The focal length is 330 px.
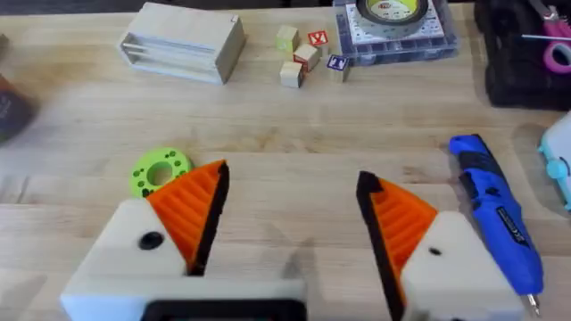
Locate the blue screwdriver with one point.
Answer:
(495, 209)

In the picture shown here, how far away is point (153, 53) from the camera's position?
22.34 inches

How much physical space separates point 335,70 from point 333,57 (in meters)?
0.03

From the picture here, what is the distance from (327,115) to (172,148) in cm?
24.7

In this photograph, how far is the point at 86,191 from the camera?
0.48m

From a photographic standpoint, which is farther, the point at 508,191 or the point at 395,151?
the point at 395,151

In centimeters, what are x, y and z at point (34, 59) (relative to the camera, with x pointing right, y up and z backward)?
(-48.5, 18.4, -62.0)

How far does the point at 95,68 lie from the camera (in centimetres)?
59.8

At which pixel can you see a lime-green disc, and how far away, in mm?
[161,169], 487 mm

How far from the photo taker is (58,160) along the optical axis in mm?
513

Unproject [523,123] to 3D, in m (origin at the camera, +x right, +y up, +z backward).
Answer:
(0.345, 0.048, -0.481)

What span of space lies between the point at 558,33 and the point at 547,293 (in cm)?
35.1

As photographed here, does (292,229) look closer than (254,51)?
Yes

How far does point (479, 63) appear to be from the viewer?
535 mm

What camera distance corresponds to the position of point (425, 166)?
1.517ft

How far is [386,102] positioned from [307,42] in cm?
18.3

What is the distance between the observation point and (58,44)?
634 millimetres

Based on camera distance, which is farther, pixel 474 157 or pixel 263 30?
pixel 263 30

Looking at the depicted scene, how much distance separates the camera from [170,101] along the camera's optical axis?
0.55 meters
